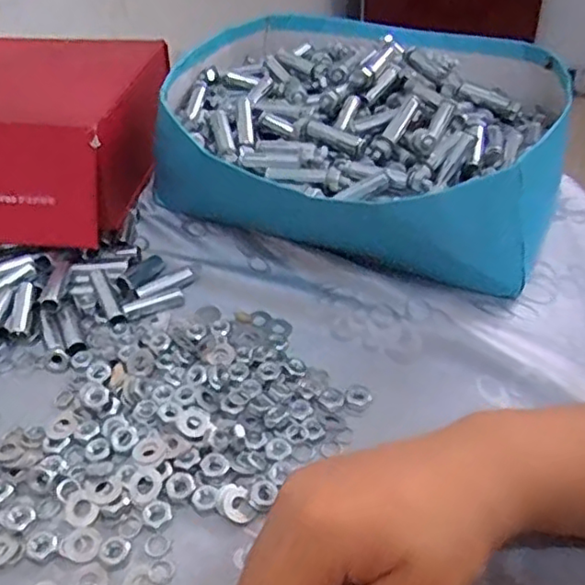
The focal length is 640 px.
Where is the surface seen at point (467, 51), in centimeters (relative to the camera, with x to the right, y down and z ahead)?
(14.8, -20.3, 53.5)

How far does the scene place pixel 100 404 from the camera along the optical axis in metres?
0.34

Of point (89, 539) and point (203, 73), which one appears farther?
point (203, 73)

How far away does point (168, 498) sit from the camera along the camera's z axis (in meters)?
0.31

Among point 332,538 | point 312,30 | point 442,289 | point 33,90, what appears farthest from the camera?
point 312,30

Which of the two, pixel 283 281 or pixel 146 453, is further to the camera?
pixel 283 281

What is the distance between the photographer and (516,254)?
394mm

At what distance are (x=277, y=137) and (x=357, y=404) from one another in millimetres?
204

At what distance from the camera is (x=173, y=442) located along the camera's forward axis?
1.075 ft

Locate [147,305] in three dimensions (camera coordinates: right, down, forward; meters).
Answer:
(-0.093, 0.008, 0.412)

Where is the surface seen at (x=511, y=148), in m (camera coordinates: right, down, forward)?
(0.148, -0.097, 0.428)

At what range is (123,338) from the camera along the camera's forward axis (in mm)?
390

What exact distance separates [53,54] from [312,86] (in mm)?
220

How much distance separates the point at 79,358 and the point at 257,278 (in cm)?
12.6

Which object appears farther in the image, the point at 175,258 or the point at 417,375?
the point at 175,258

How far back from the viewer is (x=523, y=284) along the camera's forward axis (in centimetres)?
41.4

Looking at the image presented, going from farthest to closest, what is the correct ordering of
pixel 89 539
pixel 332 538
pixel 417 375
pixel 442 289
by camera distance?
pixel 442 289 → pixel 417 375 → pixel 89 539 → pixel 332 538

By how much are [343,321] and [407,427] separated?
0.08 m

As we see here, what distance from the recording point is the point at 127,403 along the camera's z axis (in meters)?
0.35

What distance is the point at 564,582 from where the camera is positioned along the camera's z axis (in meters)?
0.28

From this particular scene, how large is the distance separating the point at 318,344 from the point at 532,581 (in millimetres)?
166

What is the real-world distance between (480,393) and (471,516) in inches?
5.44

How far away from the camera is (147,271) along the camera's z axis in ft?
1.43
